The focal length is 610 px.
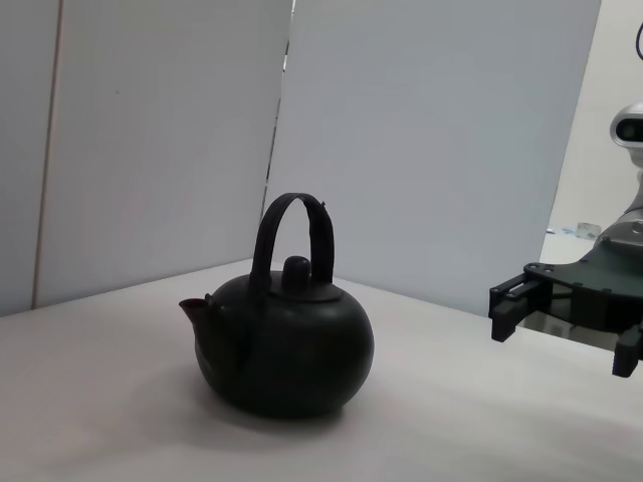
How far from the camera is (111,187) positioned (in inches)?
25.02

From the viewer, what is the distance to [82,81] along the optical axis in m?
0.571

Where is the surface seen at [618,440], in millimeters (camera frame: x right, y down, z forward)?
(247, 161, 503)

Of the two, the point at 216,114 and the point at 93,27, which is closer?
the point at 93,27

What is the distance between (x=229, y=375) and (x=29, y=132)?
0.289 metres

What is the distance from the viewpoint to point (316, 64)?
875 millimetres

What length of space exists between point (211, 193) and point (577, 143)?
2.245 meters

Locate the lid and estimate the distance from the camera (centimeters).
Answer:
(297, 276), 45.0 centimeters

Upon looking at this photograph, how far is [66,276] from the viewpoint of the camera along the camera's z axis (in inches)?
24.08

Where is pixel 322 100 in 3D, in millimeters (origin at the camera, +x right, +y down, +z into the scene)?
(10, -205, 879)

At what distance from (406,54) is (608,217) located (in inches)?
82.56

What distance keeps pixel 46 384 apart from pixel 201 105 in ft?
1.321

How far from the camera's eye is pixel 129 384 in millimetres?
460

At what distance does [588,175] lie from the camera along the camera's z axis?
262.4 cm

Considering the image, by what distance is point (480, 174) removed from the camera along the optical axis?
0.807 metres

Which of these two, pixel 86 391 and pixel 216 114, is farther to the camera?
pixel 216 114

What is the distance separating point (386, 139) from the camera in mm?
849

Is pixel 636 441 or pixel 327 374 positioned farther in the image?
pixel 636 441
